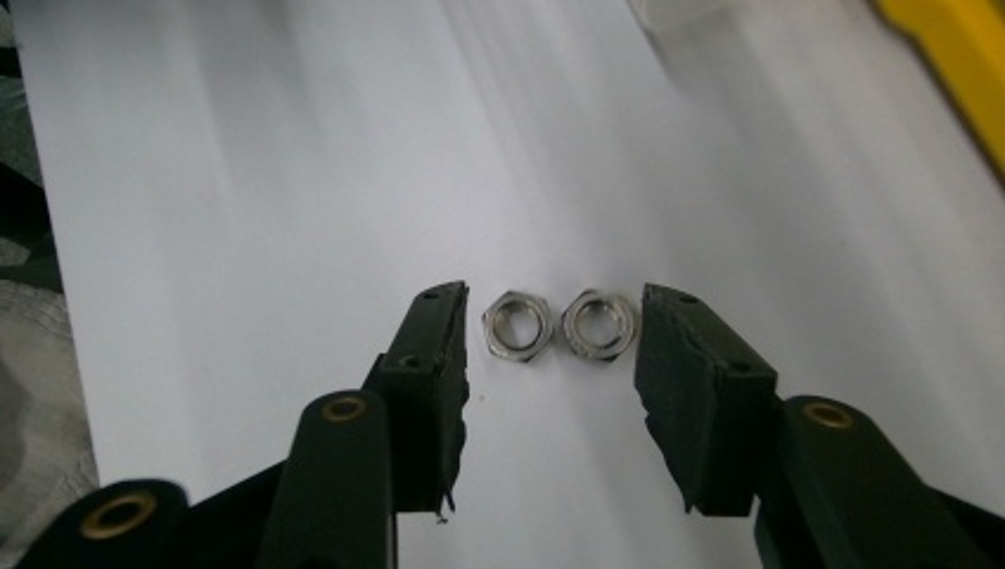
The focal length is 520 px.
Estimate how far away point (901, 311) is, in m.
0.159
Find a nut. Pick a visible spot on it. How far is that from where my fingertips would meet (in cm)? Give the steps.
Where the fingertips would meet: at (542, 314), depth ≈ 11.2 cm
Nut: at (515, 302), depth ≈ 16.7 cm
Ahead = object depth - fingertip depth = 16.7 - 11.2 = 5.5 cm
Right of the fingertips ≈ -0.4 cm
Down from the fingertips ≈ -0.1 cm
Distance = √(ahead² + right² + down²) = √(5.5² + (-0.4)² + (-0.1)²) = 5.5 cm
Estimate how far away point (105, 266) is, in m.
0.195
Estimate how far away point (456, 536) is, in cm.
16.0
